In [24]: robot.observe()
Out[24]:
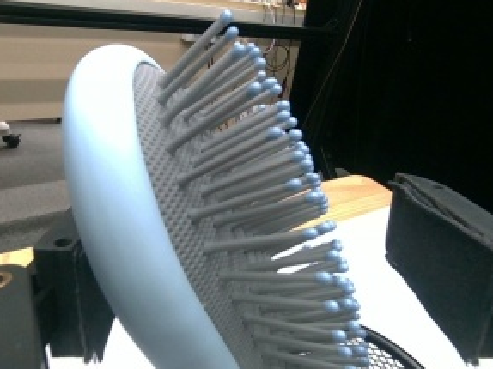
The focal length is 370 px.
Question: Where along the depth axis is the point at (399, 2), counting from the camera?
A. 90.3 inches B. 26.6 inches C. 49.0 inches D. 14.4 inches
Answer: C. 49.0 inches

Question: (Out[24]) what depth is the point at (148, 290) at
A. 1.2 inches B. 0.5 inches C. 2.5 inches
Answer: C. 2.5 inches

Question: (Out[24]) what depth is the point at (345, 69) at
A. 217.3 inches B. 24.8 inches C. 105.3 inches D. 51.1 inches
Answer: D. 51.1 inches

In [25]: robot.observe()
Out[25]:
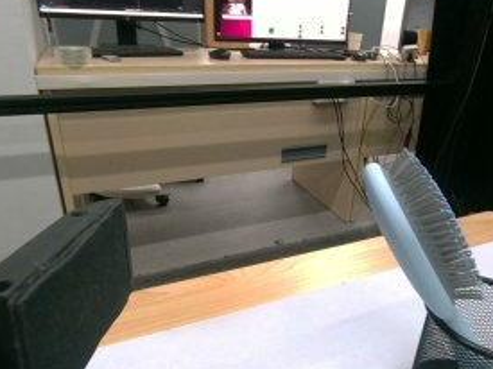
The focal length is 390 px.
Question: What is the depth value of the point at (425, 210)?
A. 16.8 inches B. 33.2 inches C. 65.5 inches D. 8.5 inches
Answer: D. 8.5 inches

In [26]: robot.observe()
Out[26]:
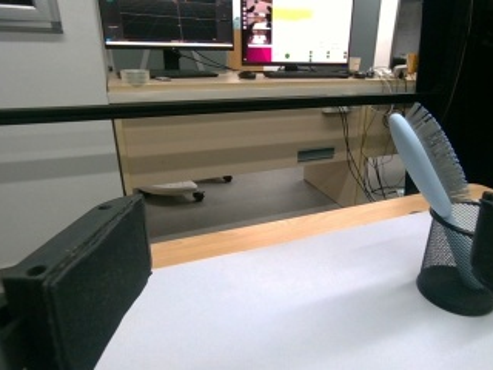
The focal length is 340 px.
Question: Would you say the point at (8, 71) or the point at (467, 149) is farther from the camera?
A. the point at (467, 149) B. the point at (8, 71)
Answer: A. the point at (467, 149)

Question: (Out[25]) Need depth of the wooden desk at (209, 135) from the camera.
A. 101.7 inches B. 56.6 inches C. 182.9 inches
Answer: B. 56.6 inches

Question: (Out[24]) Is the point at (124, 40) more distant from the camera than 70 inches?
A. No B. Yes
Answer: A. No

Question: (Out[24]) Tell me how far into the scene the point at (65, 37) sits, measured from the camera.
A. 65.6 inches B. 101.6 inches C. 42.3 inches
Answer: C. 42.3 inches

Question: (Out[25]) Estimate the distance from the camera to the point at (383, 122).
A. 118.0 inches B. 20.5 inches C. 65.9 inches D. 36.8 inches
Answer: C. 65.9 inches

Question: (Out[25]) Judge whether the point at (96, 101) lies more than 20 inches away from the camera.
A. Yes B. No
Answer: A. Yes

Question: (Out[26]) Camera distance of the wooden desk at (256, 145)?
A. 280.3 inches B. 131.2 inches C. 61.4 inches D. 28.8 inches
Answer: C. 61.4 inches

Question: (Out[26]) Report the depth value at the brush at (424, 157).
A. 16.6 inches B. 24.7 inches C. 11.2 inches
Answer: C. 11.2 inches

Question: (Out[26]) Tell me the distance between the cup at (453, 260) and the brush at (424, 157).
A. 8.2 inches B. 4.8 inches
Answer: B. 4.8 inches

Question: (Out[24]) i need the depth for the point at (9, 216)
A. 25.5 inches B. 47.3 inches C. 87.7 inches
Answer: B. 47.3 inches

